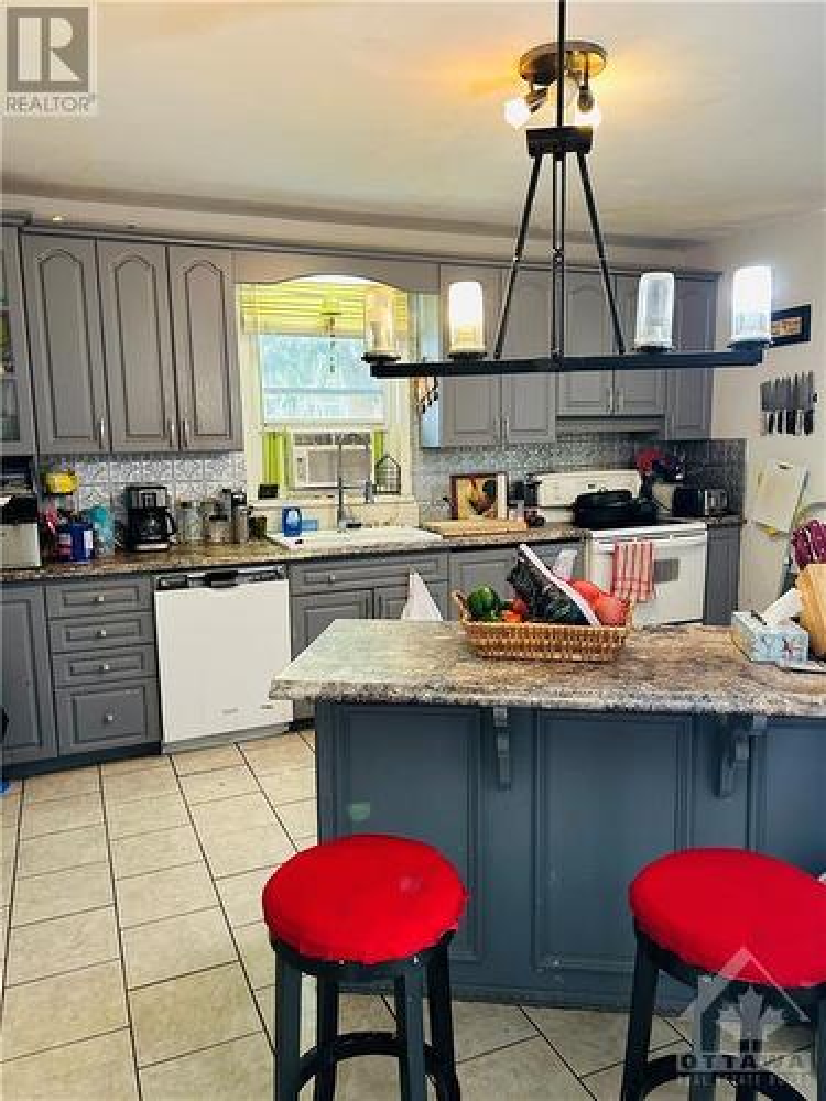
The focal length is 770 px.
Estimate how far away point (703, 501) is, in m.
4.895
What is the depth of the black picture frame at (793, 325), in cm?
430.1
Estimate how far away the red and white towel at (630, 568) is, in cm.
452.0
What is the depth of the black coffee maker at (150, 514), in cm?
392.2
